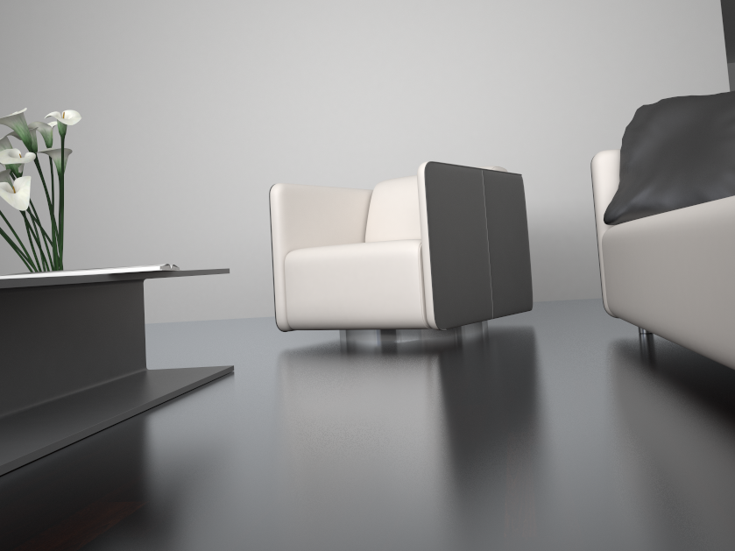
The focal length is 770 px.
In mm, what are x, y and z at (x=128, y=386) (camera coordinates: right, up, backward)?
(-636, -292, -2124)

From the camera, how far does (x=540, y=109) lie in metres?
4.76

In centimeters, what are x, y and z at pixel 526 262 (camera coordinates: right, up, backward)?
(71, 6, -340)

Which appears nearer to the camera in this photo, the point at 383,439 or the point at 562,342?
the point at 383,439

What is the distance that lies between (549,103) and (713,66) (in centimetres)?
101

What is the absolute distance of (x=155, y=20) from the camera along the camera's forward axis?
206 inches

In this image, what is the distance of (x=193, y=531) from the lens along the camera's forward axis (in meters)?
0.96

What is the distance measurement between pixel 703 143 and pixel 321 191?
1.60m

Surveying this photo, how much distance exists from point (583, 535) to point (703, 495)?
20 cm

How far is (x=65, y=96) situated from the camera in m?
5.38

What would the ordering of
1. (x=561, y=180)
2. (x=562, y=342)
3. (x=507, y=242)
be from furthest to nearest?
(x=561, y=180), (x=507, y=242), (x=562, y=342)

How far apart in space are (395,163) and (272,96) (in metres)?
0.96

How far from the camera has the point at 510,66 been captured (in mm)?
4794

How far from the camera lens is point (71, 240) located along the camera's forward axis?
17.7 ft

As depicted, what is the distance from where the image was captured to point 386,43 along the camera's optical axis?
4937 millimetres

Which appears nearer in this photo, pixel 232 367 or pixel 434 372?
pixel 434 372

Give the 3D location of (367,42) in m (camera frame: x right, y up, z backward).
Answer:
(0.00, 1.53, -4.96)

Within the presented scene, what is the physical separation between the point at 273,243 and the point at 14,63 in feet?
11.2

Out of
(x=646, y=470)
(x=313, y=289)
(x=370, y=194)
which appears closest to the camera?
(x=646, y=470)

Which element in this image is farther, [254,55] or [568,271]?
[254,55]

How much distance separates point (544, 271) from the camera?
15.7 ft

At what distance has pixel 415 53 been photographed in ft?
16.1

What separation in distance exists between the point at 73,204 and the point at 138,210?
49cm
